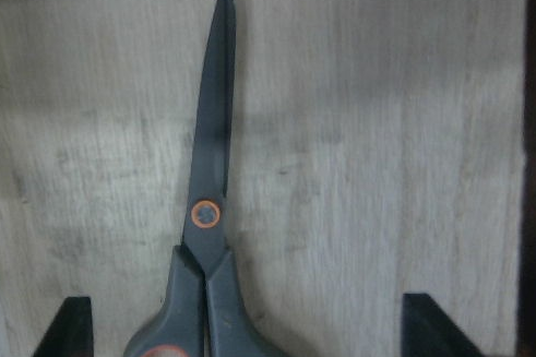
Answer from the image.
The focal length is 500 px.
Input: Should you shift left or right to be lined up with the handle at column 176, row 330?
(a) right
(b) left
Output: (b)
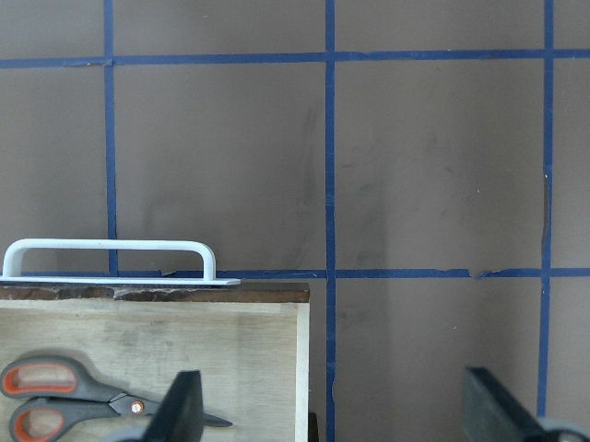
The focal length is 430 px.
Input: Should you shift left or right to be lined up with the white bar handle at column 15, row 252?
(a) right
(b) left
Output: (b)
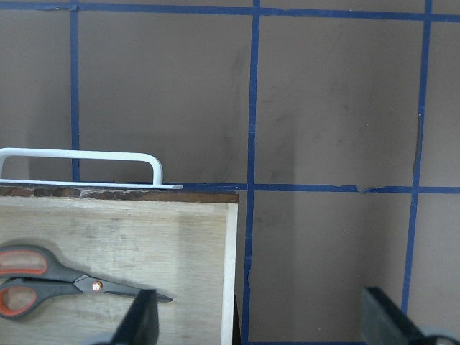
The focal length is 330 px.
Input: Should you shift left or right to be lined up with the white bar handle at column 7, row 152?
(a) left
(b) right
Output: (a)
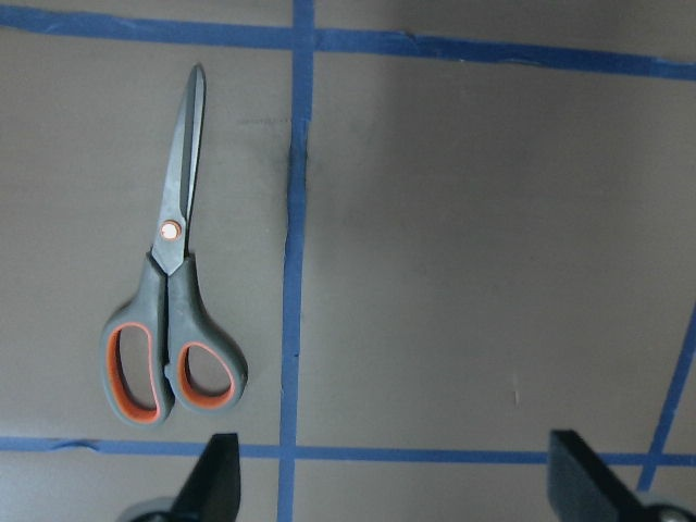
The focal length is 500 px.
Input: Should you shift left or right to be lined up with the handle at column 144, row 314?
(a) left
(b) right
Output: (a)
